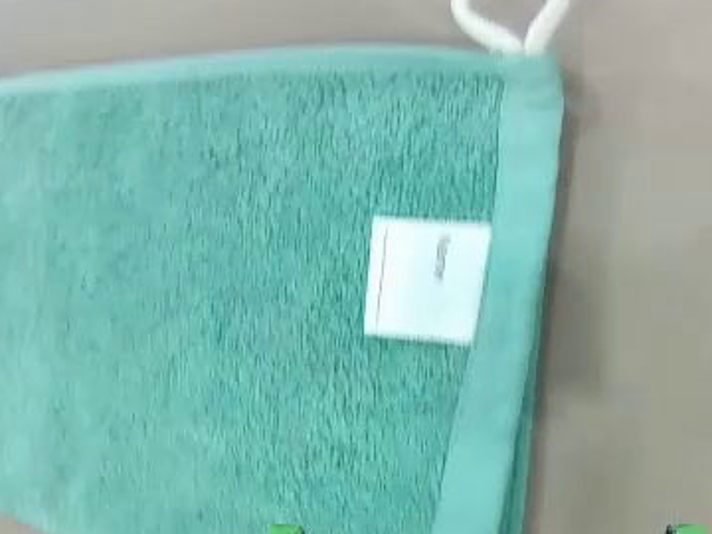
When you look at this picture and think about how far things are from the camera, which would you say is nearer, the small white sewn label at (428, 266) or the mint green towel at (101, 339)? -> The small white sewn label sits closer.
